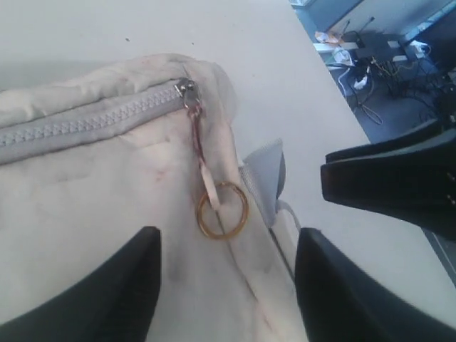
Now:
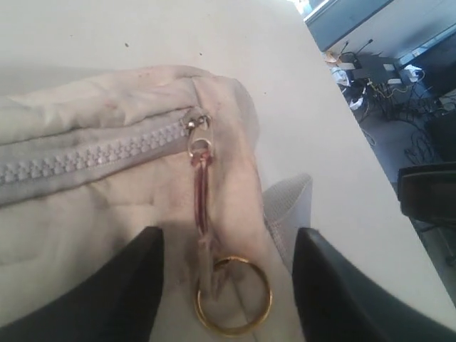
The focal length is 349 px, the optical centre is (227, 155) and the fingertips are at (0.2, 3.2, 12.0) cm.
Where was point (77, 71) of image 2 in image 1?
[83, 64]
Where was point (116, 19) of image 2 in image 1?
[116, 18]
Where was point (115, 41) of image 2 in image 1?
[115, 37]
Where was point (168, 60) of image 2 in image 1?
[164, 50]
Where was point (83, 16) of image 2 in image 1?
[88, 17]
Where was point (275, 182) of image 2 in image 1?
[257, 148]
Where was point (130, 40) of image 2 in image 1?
[129, 35]
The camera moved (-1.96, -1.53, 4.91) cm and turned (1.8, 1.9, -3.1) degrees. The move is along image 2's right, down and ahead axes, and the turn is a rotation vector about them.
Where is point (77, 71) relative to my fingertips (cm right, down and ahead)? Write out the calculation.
Match in image 1: (83, 64)
Lens distortion: small
Without the rotation = (83, 64) rotated by (-1.8, -1.9, 3.1) degrees = (75, 66)
Shift in y = 66 − 71 = -5 px, too small to triangulate
Estimated depth ≈ 26.0 cm
Right of the camera ≈ -11.0 cm
Down from the camera ≈ -6.2 cm
Offset = (right, down, depth) − fingertips = (-11.0, -6.2, 26.0) − (0.2, 3.2, 12.0) = (-11.2, -9.4, 14.0) cm
Between the fingers? no
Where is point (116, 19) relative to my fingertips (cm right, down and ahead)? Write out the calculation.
Match in image 1: (116, 18)
Lens distortion: small
Without the rotation = (116, 18) rotated by (-1.8, -1.9, 3.1) degrees = (112, 23)
Shift in x = 112 − 116 = -4 px, too small to triangulate
Estimated depth ≈ 30.7 cm
Right of the camera ≈ -9.6 cm
Down from the camera ≈ -11.8 cm
Offset = (right, down, depth) − fingertips = (-9.6, -11.8, 30.7) − (0.2, 3.2, 12.0) = (-9.8, -15.0, 18.7) cm
Between the fingers? no
